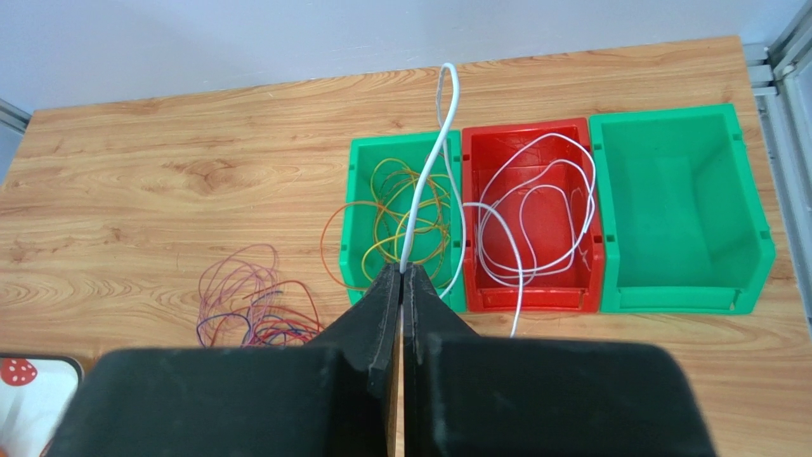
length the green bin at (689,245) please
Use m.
approx. 0.182m
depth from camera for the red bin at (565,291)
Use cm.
approx. 37.6cm
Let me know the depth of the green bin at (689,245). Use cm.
approx. 40.0cm
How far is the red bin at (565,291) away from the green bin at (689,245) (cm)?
approx. 14.1cm
